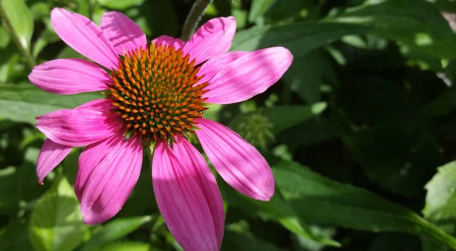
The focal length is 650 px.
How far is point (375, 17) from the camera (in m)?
0.268
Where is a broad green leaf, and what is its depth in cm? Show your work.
Location: (293, 36)
Edge pixels: (232, 42), (368, 30)
Apparent size = sqrt((368 - 232)^2 + (42 - 30)^2) = 137 px
Actual size: about 5.0 cm
Depth = focal length * actual size / apparent size = 650 * 5.0 / 137 = 23.7 cm
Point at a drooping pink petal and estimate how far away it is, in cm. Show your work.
Location: (202, 182)
Edge pixels: (180, 136), (221, 244)
Apparent size = sqrt((221 - 180)^2 + (244 - 136)^2) = 116 px
Actual size: about 3.4 cm
Depth = focal length * actual size / apparent size = 650 * 3.4 / 116 = 19.1 cm
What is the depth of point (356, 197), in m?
0.233
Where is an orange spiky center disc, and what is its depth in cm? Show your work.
Location: (157, 92)
Edge pixels: (124, 55), (192, 132)
Apparent size = sqrt((192 - 124)^2 + (132 - 55)^2) = 103 px
Actual size: about 3.2 cm
Depth = focal length * actual size / apparent size = 650 * 3.2 / 103 = 20.2 cm
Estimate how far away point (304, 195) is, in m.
0.237
